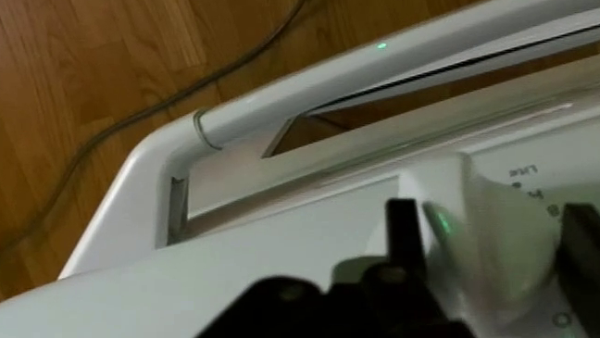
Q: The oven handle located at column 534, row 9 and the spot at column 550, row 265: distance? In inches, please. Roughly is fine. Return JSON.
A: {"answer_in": 5}
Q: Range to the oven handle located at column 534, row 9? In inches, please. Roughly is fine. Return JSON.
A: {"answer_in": 10}
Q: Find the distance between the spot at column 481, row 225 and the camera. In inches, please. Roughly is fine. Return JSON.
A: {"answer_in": 6}
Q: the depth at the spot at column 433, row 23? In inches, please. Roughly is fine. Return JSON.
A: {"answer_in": 10}
